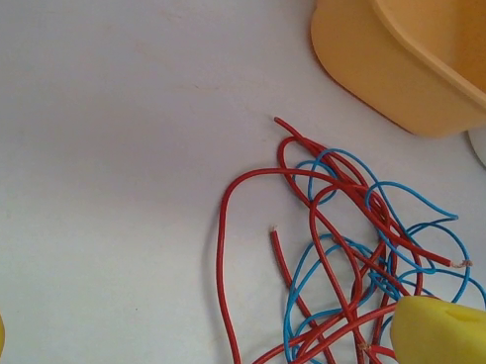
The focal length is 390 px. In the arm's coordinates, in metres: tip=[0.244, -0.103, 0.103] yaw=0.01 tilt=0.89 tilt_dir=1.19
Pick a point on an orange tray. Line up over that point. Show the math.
Orange tray: at (407, 45)
Going straight down, the gripper lands at: (108, 318)
Error right in the picture ≈ 0.141 m
Error up in the picture ≈ 0.141 m
Picture right, in the arm's axes = (cos(yaw), sin(yaw)) = (cos(0.01), sin(0.01)) = (1.000, 0.010)
Picture up, in the arm's axes = (-sin(yaw), cos(yaw)) = (-0.010, 1.000)
Move = error right × picture right + error up × picture up = 0.141 × (1.000, 0.010) + 0.141 × (-0.010, 1.000) = (0.140, 0.142) m
New position = tip + move = (0.244, -0.103) + (0.140, 0.142) = (0.384, 0.039) m
Length of the move = √(0.140² + 0.142²) = 0.199 m
Lined up before moving (within 0.02 m)? 0.199 ≥ 0.02, so no
